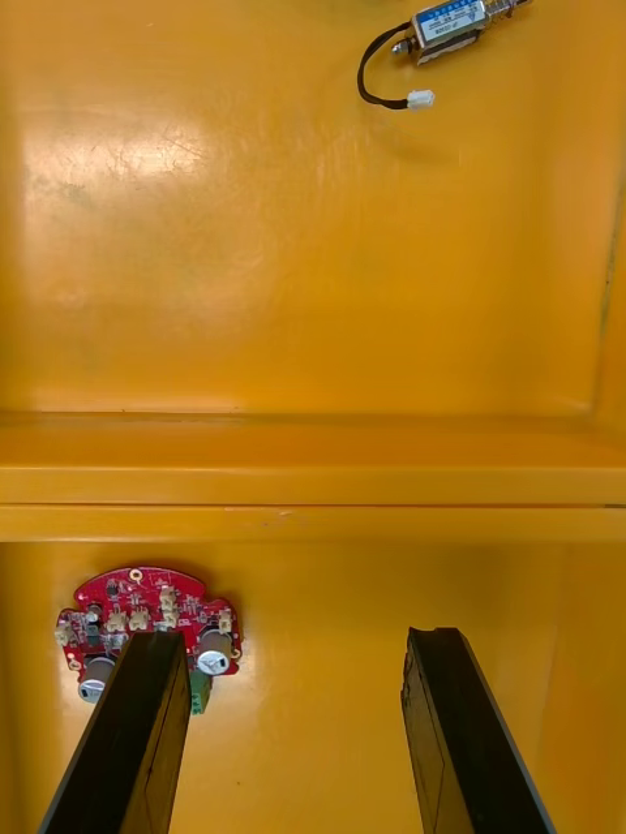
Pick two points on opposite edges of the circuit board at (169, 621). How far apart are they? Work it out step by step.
Actual span ≈ 9.0 cm
Edge pixels: (56, 625), (236, 619)
Apparent span = √((236 - 56)² + (625 - 619)²) = 180 px
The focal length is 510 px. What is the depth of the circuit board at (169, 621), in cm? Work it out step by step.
Distance = focal length × actual span / apparent span = 510 × 9.0 / 180 = 25.5 cm
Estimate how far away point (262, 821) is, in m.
0.299
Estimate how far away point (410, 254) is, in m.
0.237
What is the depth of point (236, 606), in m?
0.269
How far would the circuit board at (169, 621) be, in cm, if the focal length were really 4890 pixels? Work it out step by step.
Distance = focal length × actual span / apparent span = 4890 × 9.0 / 180 = 244.5 cm
